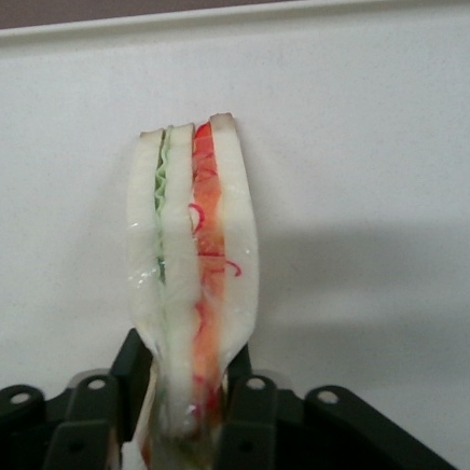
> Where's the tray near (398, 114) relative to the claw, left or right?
right
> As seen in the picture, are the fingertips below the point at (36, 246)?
yes
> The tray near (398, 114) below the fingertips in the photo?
no
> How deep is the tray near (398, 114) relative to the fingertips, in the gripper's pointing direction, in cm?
6 centimetres
